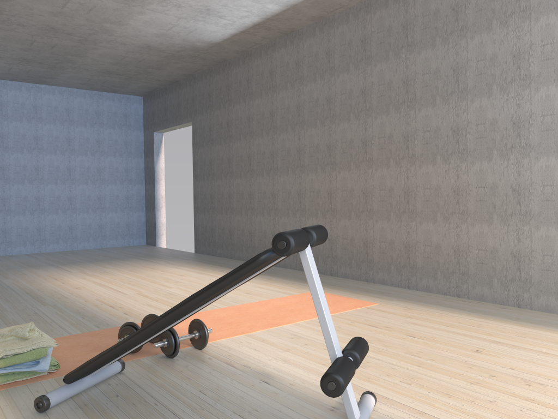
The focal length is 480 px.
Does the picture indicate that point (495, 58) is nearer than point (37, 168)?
Yes

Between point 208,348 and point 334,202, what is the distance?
8.90 feet

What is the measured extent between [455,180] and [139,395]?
118 inches

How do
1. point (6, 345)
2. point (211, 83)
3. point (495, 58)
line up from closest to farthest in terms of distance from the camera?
point (6, 345), point (495, 58), point (211, 83)

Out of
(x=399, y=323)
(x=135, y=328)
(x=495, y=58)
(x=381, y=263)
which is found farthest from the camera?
(x=381, y=263)

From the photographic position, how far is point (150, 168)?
29.1 ft

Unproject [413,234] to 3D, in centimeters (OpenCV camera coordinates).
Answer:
(121, 22, 436)

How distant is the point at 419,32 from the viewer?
4249mm

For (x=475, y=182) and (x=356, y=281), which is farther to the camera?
(x=356, y=281)

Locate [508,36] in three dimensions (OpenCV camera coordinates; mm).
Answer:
(1728, -1304, 3643)

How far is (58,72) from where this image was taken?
723 cm

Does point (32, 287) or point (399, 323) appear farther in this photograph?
point (32, 287)

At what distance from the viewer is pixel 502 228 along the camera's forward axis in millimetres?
3722

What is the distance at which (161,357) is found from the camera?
2.63 meters

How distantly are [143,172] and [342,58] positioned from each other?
17.2 ft

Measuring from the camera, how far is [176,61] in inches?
265

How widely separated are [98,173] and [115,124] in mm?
949

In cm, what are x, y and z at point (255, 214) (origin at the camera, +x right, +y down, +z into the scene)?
(-31, 7, 629)

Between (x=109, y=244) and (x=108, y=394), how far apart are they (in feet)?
22.7

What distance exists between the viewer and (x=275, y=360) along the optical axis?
8.40ft

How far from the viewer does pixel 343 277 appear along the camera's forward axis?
200 inches

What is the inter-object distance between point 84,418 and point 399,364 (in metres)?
1.49

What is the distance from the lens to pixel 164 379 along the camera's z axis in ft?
7.57
